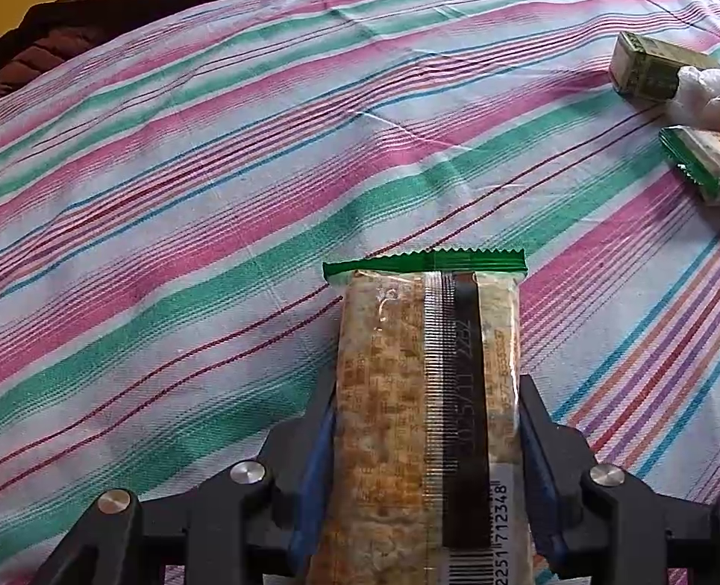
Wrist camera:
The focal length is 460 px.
[request] So how far away from us is the point at (39, 145) in this picture? Roughly is fine.
[reply] approx. 211 millimeters
[request] So how far away from us is the point at (207, 182) in this picture? Roughly is fine.
[reply] approx. 183 millimeters
[request] So how far away from us is the point at (495, 229) in this picture? Roughly is fine.
[reply] approx. 160 millimeters
[request] So how far away from us is the point at (447, 10) in this picture? Roughly is fine.
[reply] approx. 284 millimeters
[request] So how far away from us is the point at (436, 522) in this picture? Roughly is fine.
[reply] approx. 84 millimeters
